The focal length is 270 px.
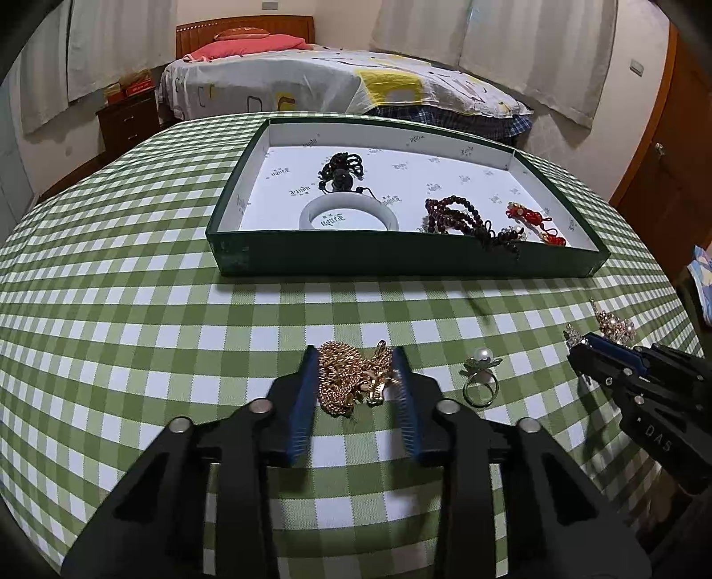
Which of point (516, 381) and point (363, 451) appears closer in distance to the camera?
point (363, 451)

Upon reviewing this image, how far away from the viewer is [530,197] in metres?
0.280

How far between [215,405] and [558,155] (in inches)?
75.06

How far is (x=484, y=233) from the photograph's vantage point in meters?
0.142

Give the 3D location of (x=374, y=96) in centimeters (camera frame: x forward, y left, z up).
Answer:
(46.8, -3.8, 39.3)

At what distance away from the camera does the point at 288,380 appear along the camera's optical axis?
9.2 centimetres

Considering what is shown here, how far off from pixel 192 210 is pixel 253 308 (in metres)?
0.121

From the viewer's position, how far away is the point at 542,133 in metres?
1.192

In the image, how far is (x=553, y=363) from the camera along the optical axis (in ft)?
0.454

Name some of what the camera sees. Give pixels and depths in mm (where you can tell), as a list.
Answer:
- tray (400, 261): 157 mm
- green-checked tablecloth (133, 311): 127 mm
- gold chain (351, 379)

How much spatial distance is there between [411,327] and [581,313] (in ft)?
0.518

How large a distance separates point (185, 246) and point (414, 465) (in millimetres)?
192

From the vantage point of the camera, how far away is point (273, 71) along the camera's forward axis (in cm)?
54.7

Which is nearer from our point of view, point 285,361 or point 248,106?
point 285,361

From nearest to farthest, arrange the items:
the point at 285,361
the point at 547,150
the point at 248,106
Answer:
the point at 285,361 < the point at 248,106 < the point at 547,150

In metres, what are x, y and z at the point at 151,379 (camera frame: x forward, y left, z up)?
(0.106, 0.105, -0.047)

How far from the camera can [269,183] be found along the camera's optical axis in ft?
0.728

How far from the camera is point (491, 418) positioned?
115mm
